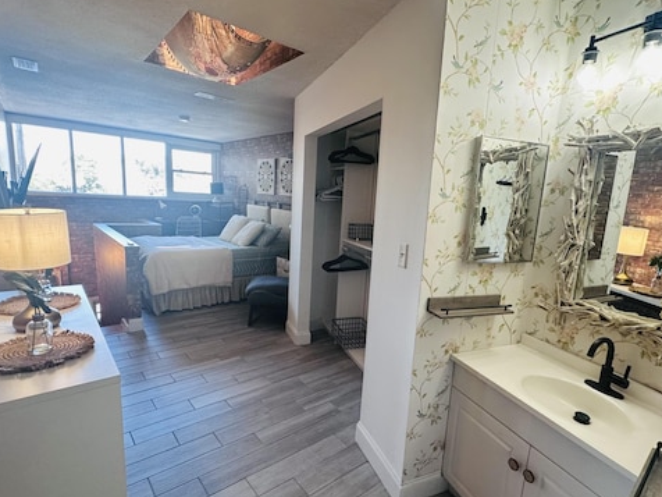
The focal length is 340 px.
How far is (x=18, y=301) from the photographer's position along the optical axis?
2108 mm

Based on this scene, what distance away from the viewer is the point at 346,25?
6.49 feet

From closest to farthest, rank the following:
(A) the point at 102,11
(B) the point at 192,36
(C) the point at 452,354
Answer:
(C) the point at 452,354
(A) the point at 102,11
(B) the point at 192,36

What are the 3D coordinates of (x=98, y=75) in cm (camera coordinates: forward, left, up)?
(322, 205, 152)

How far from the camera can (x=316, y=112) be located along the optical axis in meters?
2.83

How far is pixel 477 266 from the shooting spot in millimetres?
1637

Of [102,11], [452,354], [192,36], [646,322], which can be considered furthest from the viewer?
[192,36]

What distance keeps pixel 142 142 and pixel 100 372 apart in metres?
6.57

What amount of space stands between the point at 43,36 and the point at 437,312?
10.1 ft

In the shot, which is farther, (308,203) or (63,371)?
(308,203)

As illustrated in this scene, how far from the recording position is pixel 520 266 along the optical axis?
68.4 inches

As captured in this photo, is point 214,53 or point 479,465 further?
point 214,53

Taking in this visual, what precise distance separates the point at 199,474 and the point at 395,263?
1.54 meters

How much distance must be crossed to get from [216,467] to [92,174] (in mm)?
6307

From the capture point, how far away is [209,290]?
4.53m

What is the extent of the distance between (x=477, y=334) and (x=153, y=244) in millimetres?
4378

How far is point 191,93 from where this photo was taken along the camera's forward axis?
358cm

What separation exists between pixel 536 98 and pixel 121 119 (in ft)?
18.7

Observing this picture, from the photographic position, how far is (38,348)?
4.79 ft

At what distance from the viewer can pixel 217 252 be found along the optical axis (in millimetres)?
4499

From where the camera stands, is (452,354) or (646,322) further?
(452,354)

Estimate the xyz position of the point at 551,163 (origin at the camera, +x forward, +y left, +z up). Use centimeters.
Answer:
(165, -109, 41)

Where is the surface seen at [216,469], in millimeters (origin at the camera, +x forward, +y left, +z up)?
(1867, 621, -1216)
